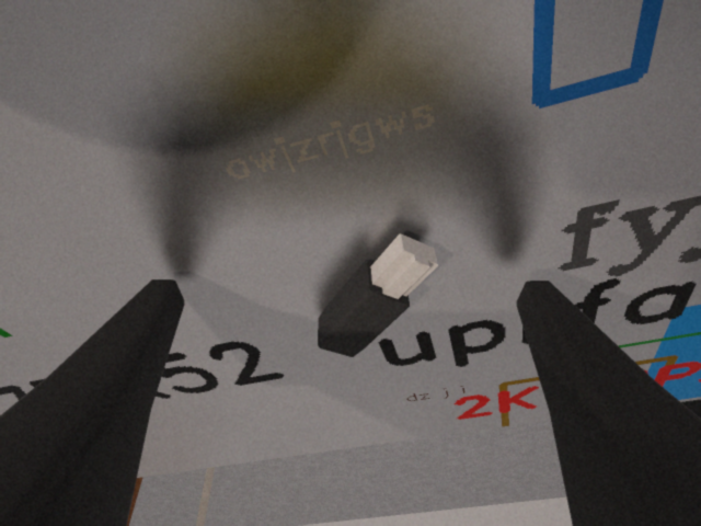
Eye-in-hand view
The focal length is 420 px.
Looking through the camera, the plug located at (375, 296) is about 0.11 meters away.
In camera coordinates, pixel (319, 390) has a depth of 0.18 meters.
Between pixel (344, 243) and pixel (392, 369), the greater distance from the camera belongs to pixel (392, 369).
The depth of pixel (279, 437) is 0.22 meters.
Pixel (237, 30) lies at roughly 0.08 meters from the camera.
The distance between the camera and pixel (678, 24) comes out to 0.08 meters.
Pixel (429, 183) has a depth from the camera of 0.10 meters.
Pixel (429, 183) and the plug located at (375, 296) are 0.03 meters apart.
